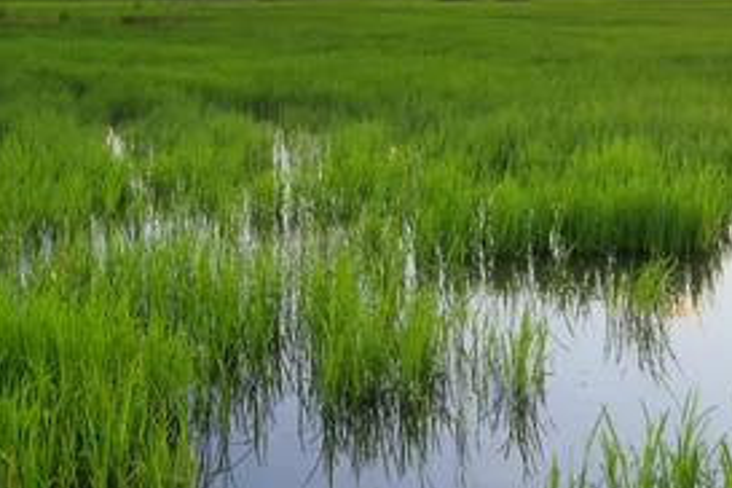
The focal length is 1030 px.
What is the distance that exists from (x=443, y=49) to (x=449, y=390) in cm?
1857

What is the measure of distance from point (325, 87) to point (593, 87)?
3.77 meters

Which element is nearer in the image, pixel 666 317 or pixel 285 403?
pixel 285 403

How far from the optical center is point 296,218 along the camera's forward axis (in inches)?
304

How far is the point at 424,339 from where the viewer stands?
4.69m

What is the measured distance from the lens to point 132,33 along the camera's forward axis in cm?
2736

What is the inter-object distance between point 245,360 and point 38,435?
4.95 ft

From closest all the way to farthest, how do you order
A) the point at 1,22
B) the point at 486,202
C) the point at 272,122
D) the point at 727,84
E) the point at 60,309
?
the point at 60,309
the point at 486,202
the point at 272,122
the point at 727,84
the point at 1,22

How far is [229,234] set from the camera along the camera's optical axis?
7.04m

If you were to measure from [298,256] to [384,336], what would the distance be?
1.75 m

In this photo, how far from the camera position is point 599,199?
7373 millimetres

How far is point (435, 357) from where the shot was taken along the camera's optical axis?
189 inches

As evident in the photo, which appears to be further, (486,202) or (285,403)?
(486,202)

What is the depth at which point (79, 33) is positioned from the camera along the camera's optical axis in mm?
26647

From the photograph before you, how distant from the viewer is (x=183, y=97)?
1350cm

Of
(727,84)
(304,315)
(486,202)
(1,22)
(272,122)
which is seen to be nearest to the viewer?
(304,315)

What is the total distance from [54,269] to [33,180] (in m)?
2.74

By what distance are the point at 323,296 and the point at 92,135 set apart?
5443mm

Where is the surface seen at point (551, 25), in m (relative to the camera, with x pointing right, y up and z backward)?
(5.67, 6.81, -32.67)

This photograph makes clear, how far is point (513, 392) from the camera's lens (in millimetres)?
4685

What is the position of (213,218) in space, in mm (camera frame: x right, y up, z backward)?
(-1126, 186, -7525)

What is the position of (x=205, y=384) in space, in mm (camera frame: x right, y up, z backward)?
(-690, -601, -4407)
